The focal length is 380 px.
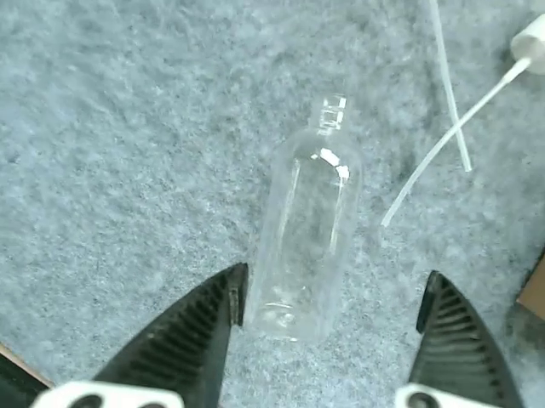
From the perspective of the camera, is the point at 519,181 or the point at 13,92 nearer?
the point at 13,92

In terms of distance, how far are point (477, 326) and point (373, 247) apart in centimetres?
10.7

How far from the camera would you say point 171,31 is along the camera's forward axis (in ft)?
0.590

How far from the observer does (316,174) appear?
19.5 centimetres

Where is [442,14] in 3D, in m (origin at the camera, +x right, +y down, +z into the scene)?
(0.077, -0.091, 0.185)

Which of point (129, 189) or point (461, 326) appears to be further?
point (129, 189)

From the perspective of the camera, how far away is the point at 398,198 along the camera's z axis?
187mm

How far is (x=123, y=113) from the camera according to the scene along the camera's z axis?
18.4 centimetres

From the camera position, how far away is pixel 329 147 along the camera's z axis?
0.193 m

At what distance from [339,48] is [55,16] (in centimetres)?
13.2

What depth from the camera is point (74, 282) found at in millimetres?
196

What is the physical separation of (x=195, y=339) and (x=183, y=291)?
0.112 metres

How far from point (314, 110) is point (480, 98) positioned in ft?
0.275

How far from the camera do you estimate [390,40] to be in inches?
7.31

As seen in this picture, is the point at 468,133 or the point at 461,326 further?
the point at 468,133

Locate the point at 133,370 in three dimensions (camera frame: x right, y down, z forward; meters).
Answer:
(-0.031, 0.035, 0.080)

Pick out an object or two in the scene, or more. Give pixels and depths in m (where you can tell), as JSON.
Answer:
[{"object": "uncapped clear bottle", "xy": [308, 230]}, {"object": "carpet", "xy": [129, 127], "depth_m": 0.185}]

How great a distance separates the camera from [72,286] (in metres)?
0.196
